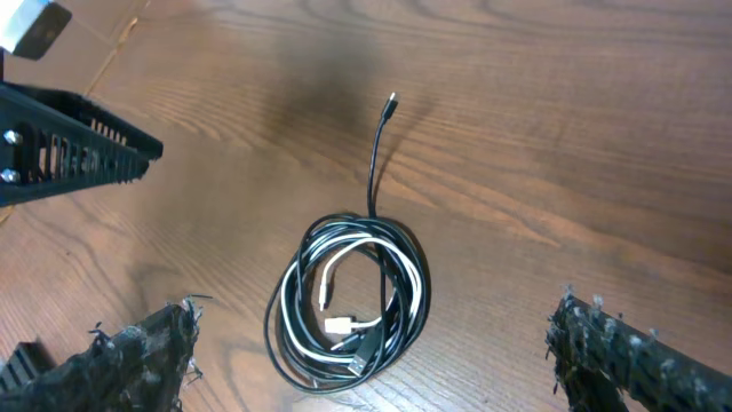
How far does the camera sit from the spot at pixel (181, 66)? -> About 66.9 centimeters.
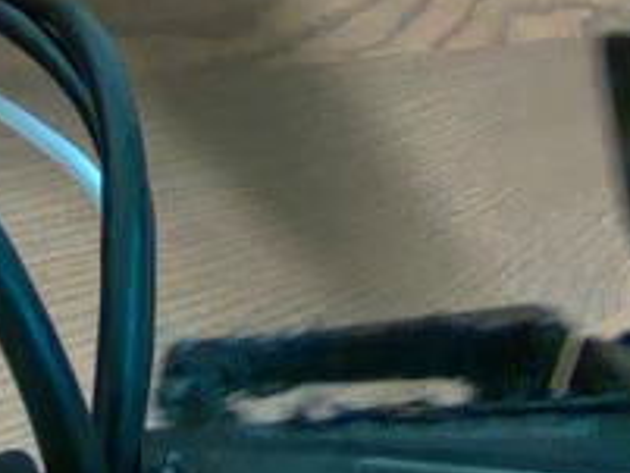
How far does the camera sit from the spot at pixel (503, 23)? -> About 62.5 centimeters.
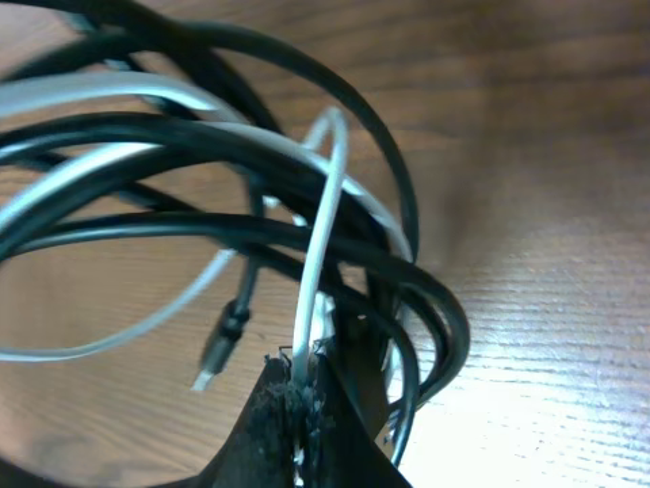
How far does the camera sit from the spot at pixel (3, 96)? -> About 5.8 centimeters.
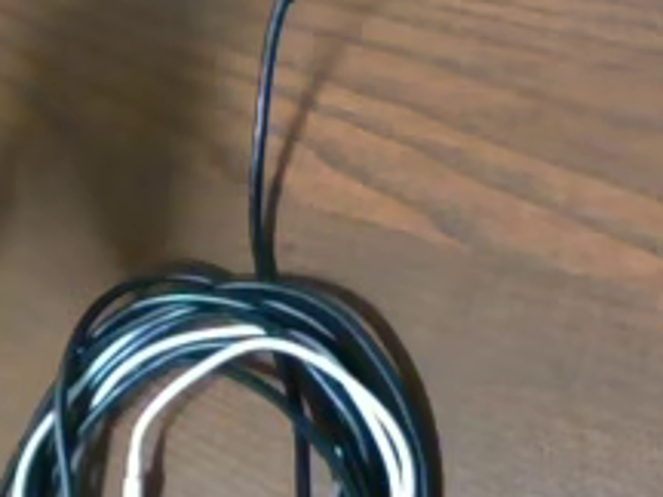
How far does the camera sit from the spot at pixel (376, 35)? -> About 35.9 centimeters.
